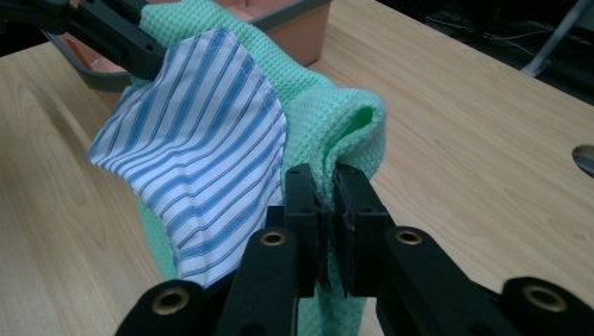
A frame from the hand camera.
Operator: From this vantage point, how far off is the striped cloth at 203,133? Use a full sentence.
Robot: The distance from the camera to the striped cloth at 203,133 is 14.5 cm.
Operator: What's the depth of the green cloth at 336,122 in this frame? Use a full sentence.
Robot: The distance between the camera and the green cloth at 336,122 comes out to 10.0 cm.
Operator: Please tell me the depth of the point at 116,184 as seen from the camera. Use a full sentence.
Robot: The z-distance from the camera to the point at 116,184 is 26.7 cm.
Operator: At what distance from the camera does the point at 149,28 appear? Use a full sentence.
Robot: The point at 149,28 appears at a camera distance of 13.5 cm.
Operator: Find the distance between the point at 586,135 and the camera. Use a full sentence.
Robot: The point at 586,135 has a depth from the camera of 31.4 cm.
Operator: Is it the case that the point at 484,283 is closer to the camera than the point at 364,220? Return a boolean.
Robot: False
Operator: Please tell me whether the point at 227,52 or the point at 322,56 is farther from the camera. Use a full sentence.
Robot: Of the point at 227,52 and the point at 322,56, the one with the larger depth is the point at 322,56.
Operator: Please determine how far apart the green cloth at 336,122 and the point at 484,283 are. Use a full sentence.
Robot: The straight-line distance between the green cloth at 336,122 and the point at 484,283 is 20.3 cm.
